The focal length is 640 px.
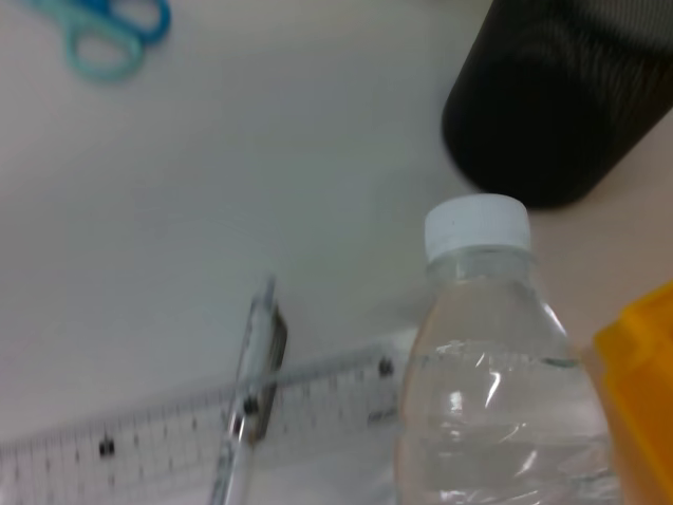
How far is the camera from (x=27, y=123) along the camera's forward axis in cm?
26.8

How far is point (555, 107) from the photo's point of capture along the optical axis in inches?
9.00

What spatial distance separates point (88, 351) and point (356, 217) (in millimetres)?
118

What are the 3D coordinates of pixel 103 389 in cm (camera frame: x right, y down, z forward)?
(-8.4, 4.9, 23.2)

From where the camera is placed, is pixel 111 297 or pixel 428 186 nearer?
pixel 111 297

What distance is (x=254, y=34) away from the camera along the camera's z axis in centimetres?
30.2

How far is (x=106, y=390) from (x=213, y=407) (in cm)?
3.9

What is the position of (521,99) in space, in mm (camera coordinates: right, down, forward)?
(68, -56, 235)

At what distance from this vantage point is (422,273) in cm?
26.8

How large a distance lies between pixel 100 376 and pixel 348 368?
90 mm

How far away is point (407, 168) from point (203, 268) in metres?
0.100

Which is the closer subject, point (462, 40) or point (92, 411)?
point (92, 411)

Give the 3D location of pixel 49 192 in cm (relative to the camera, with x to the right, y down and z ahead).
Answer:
(-11.4, -2.4, 25.8)

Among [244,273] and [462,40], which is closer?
[244,273]

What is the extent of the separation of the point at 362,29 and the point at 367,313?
5.66 inches

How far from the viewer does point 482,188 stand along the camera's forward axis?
284mm

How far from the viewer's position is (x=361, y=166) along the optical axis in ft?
0.930

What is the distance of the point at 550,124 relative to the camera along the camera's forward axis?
0.236m

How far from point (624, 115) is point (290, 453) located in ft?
0.550

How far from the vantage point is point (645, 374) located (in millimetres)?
209

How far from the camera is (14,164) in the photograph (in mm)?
261
